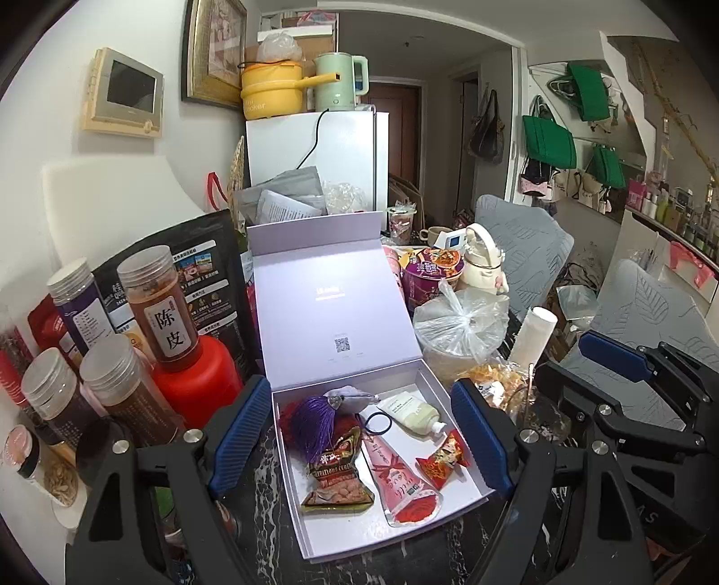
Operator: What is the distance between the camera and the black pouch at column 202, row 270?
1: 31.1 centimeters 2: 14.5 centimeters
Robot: 1
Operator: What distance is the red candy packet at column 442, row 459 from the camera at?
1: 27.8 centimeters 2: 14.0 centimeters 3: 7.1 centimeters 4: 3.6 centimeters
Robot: 1
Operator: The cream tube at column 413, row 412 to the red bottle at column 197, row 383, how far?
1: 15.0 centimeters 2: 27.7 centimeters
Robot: 2
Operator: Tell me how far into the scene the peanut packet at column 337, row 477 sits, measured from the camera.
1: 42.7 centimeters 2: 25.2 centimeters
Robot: 2
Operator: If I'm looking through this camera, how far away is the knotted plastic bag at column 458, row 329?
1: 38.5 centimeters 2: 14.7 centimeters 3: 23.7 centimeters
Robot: 1
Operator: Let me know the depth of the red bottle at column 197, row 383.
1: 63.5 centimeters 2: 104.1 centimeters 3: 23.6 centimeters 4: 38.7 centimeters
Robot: 3
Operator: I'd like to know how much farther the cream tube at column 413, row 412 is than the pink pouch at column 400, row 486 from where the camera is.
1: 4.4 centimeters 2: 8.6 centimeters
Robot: 2
